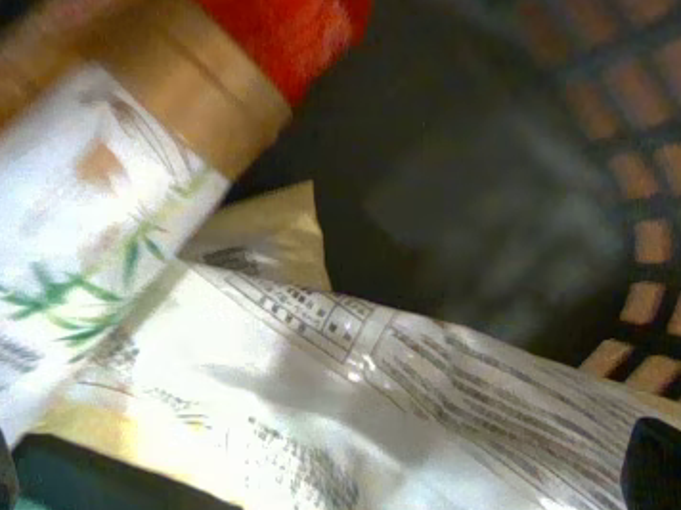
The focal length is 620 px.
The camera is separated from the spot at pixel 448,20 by 253 mm.
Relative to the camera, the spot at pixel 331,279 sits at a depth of 244 mm.
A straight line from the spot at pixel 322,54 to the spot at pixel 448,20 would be 64 mm long.
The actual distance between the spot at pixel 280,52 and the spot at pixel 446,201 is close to 92 mm.
